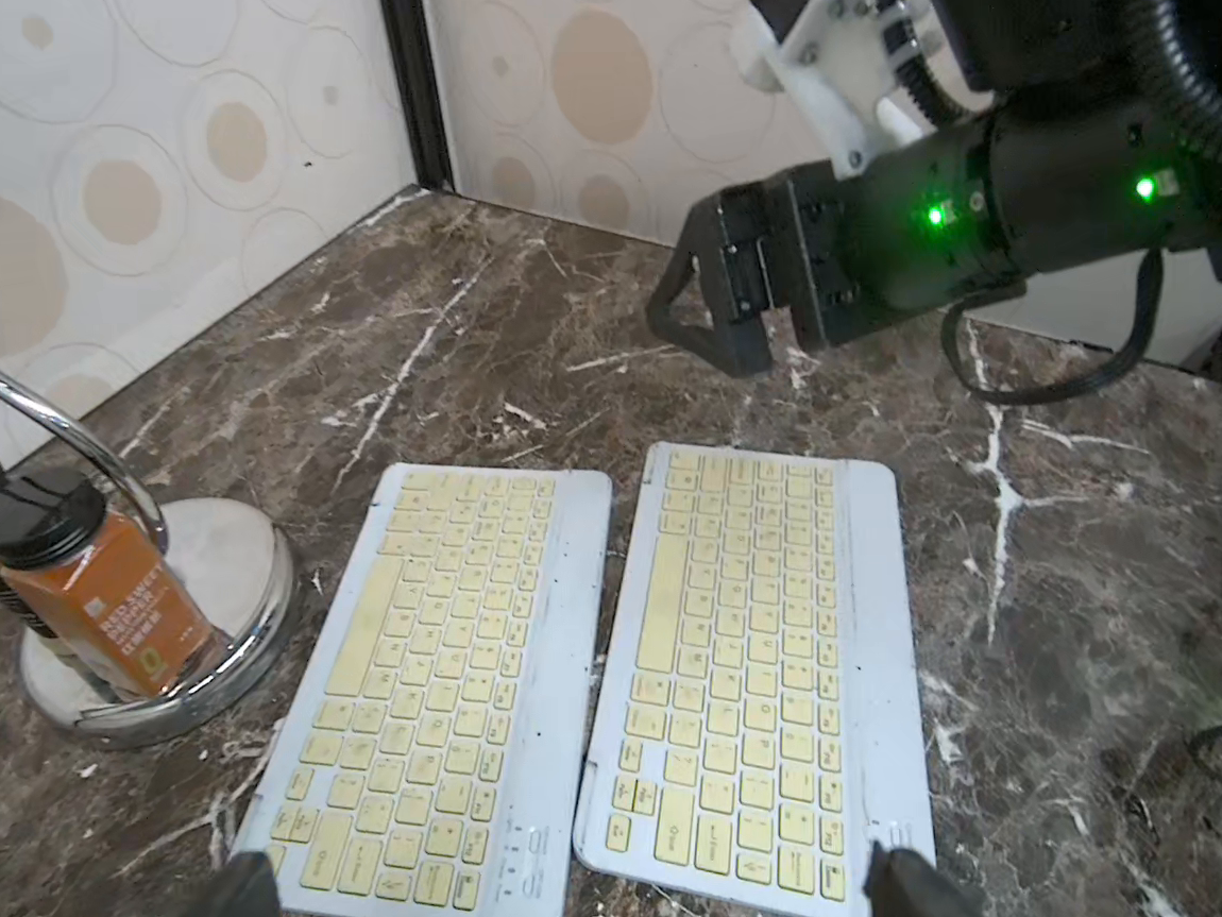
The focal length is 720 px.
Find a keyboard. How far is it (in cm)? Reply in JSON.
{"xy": [406, 824], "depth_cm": 32.0}
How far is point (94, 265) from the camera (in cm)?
55.2
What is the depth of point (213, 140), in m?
0.602
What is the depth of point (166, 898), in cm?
31.2
